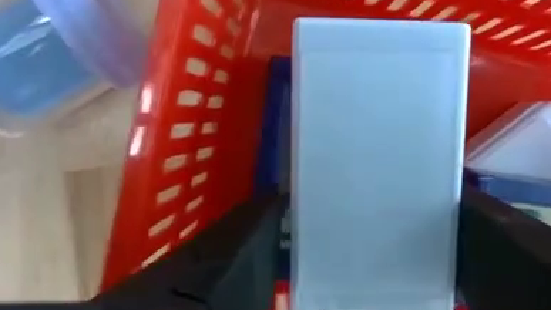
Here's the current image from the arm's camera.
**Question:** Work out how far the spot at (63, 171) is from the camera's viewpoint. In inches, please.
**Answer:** 5.6 in

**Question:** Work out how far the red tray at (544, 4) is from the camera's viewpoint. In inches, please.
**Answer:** 4.3 in

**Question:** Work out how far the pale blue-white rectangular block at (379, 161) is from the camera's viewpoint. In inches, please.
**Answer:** 3.7 in

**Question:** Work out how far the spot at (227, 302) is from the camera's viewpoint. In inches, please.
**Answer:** 2.8 in

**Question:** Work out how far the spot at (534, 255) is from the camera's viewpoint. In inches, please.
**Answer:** 2.6 in

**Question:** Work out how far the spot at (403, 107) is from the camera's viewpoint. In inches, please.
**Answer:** 3.5 in

